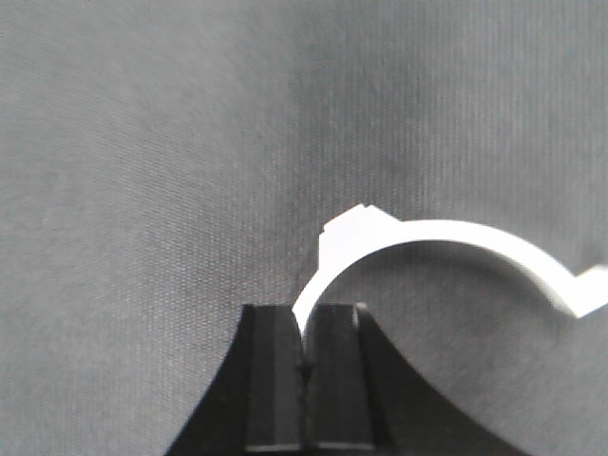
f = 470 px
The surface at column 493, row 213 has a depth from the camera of 185 mm.
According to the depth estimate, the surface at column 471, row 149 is 186 mm from the camera.
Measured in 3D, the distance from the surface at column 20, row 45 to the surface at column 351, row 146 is 150 mm.
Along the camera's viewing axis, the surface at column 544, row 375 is 184 mm out.
